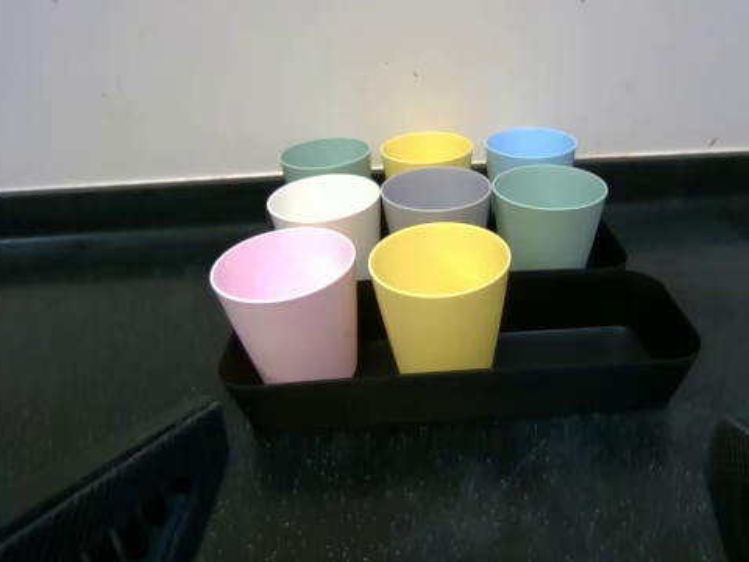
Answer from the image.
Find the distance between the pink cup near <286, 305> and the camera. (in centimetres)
24.4cm

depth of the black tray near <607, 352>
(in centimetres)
33.0cm

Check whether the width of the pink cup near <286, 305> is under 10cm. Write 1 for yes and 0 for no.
1

